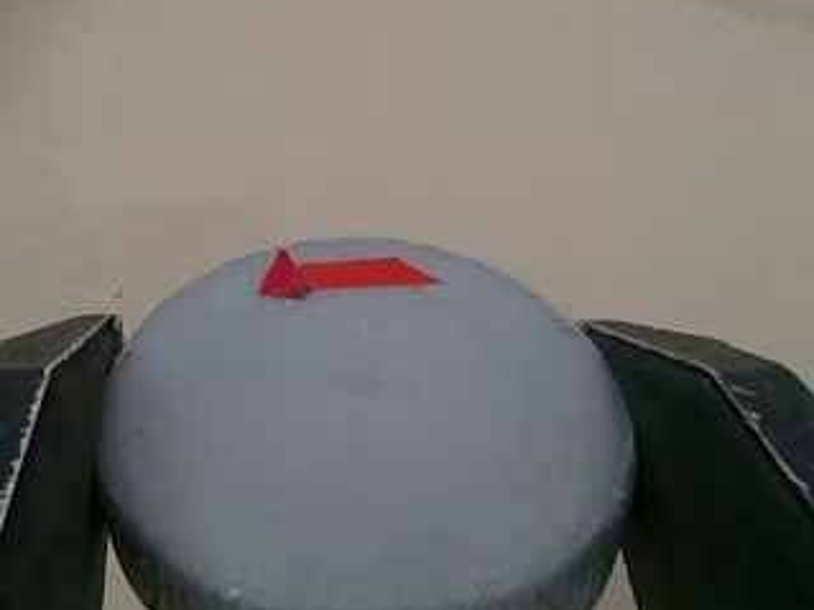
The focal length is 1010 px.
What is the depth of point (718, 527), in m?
0.07
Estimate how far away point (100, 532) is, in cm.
8.5
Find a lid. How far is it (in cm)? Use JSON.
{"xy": [363, 473], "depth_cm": 7.9}
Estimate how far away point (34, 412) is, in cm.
7.2
